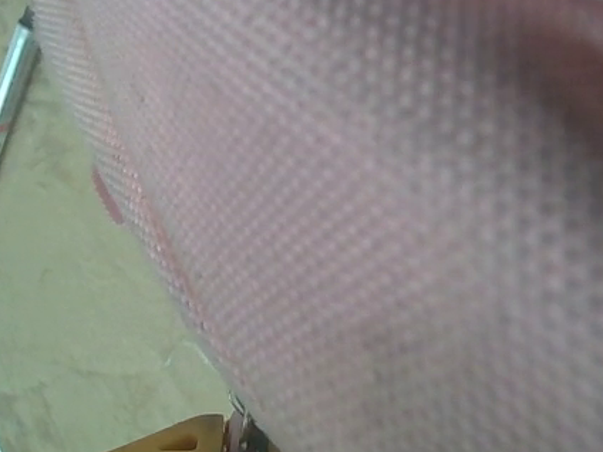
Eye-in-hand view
camera-to-surface at x=229, y=272 distance	66mm
front-most of the surface at x=379, y=418, the surface at x=29, y=64	the surface at x=379, y=418
which nearer the surface at x=120, y=350 vs the surface at x=2, y=189	the surface at x=120, y=350
lens-to-surface at x=324, y=39 distance	57mm
depth reading for the surface at x=39, y=201	225mm
distance the surface at x=120, y=350 to the surface at x=324, y=39	170mm
